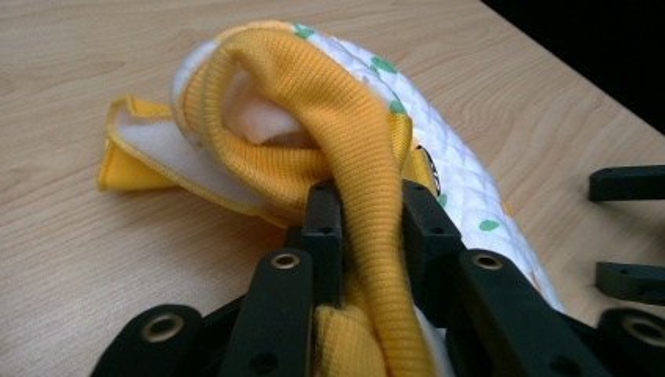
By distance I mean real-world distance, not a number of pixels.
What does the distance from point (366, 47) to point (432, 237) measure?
0.227 m

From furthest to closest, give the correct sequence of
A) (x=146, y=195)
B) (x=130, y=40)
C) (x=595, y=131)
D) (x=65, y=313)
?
(x=595, y=131), (x=130, y=40), (x=146, y=195), (x=65, y=313)

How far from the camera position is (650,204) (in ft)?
0.788

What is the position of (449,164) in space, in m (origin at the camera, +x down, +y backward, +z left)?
(-0.010, -0.142, -0.050)

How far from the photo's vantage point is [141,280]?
0.449ft

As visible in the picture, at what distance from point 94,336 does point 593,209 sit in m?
0.283

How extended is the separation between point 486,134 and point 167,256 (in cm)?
21.7

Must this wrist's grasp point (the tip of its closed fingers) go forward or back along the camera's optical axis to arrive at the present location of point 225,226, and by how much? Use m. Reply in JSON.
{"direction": "forward", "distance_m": 0.045}

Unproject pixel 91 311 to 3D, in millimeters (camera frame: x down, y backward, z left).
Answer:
(47, -127, 90)

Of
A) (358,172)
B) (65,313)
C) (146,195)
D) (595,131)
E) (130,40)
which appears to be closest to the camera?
(358,172)

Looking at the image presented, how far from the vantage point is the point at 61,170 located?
154 mm

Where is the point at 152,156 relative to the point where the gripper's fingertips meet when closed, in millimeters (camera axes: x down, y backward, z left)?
(-17, -1, 70)

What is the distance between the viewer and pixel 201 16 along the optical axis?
9.41 inches

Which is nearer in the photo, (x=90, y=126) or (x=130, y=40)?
(x=90, y=126)

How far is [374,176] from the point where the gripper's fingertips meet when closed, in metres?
0.026

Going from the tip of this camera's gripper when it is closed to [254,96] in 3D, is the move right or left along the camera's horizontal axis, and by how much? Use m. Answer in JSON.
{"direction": "left", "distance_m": 0.032}

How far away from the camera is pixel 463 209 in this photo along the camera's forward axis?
0.125 meters

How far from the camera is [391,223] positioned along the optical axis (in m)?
0.086

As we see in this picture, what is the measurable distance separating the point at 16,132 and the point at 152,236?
0.086 metres

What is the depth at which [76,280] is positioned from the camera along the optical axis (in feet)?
0.431

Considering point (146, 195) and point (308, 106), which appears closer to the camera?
point (308, 106)

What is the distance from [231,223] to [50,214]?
0.074 metres

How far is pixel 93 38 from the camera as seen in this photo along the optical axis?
0.203 metres

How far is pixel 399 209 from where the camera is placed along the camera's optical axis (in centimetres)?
8.8

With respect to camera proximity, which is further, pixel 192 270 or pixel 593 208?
pixel 593 208

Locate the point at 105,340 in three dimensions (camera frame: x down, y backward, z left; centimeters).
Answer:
(5.6, -12.3, 8.2)

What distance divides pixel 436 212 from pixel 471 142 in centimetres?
17.0
